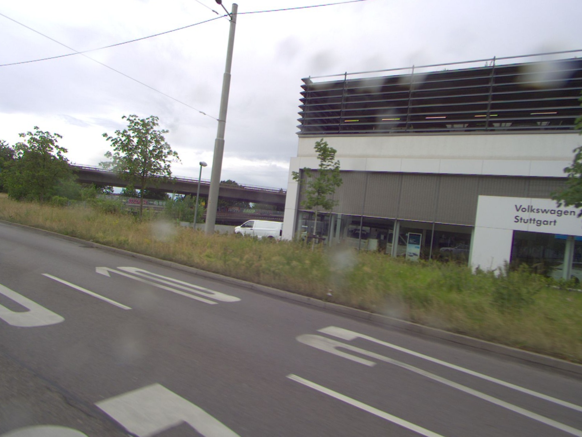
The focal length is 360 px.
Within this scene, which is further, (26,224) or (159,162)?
(159,162)

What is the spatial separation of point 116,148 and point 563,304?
19.7 m

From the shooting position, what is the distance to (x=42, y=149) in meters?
22.8

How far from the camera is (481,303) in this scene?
7603 mm

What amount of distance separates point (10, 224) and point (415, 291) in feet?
61.9

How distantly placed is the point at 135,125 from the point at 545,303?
19.1m

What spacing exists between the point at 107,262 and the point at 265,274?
4603 mm

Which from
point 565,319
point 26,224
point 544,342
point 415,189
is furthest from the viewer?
point 415,189

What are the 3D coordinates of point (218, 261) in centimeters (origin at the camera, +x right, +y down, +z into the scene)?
(-223, 126, 1079)

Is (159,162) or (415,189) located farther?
(415,189)

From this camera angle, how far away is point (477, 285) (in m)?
9.06

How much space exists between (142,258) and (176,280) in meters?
3.30

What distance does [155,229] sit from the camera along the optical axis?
17.2 meters

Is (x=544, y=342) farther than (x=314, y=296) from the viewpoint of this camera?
No

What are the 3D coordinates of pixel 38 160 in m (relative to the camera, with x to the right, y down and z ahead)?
(-16.97, -3.75, 23.43)

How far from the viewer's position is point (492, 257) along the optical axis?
21516 mm

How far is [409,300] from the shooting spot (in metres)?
7.69

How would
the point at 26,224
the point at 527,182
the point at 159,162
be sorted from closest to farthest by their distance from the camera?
the point at 26,224, the point at 159,162, the point at 527,182

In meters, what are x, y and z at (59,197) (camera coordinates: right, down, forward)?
(-21.97, -1.89, 33.08)

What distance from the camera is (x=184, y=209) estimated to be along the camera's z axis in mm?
34887

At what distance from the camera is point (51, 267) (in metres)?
8.15

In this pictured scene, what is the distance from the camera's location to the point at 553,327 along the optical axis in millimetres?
6705

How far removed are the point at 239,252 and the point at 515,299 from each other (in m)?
7.51
